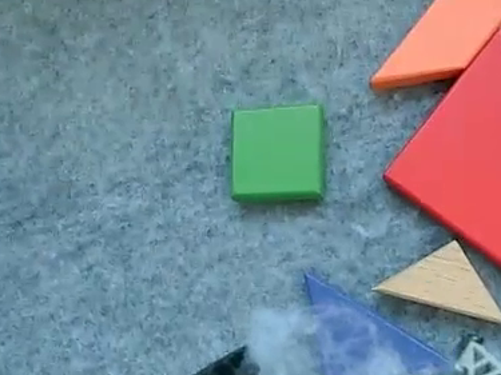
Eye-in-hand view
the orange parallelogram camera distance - 9 in
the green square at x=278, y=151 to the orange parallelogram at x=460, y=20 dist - 3 in
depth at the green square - 9 in
